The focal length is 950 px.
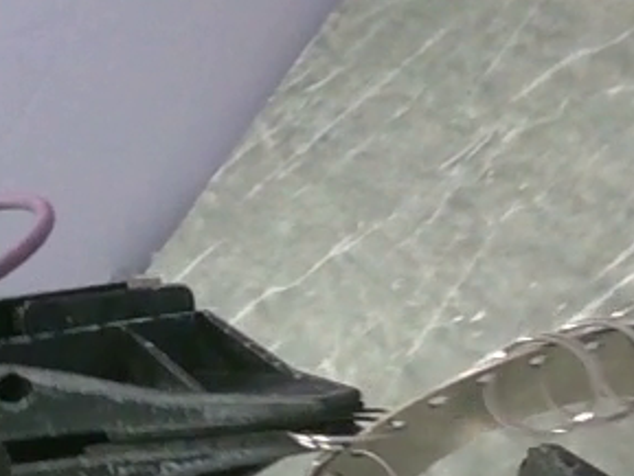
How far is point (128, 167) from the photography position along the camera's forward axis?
743mm

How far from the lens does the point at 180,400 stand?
0.215 metres

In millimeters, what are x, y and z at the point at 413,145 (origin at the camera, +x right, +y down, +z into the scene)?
(57, -54, 580)

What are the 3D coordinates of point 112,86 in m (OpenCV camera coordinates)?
(-0.149, -0.109, 0.707)

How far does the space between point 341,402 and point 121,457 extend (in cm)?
5.4

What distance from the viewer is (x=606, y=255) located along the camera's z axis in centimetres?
44.2

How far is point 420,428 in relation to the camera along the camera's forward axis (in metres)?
0.206

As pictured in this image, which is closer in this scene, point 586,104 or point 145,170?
point 586,104

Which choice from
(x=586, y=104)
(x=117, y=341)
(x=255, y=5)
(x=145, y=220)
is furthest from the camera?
(x=145, y=220)

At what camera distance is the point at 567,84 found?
50.7 cm

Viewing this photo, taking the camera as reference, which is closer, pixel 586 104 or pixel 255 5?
pixel 586 104

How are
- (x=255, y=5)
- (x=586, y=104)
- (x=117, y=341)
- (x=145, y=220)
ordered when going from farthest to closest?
1. (x=145, y=220)
2. (x=255, y=5)
3. (x=586, y=104)
4. (x=117, y=341)

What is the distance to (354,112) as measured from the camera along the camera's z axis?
2.111ft

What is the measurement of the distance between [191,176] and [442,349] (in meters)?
0.337

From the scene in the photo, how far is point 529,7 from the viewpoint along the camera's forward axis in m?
0.555

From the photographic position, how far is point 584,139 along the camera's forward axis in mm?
482

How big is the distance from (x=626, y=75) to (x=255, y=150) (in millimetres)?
311

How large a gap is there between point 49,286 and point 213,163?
0.167 metres

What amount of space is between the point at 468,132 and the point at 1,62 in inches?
13.12

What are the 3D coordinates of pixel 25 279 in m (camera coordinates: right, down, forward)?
(-0.234, 0.034, 0.757)

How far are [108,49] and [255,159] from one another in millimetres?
130

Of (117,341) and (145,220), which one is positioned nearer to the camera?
(117,341)

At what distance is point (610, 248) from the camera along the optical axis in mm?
441
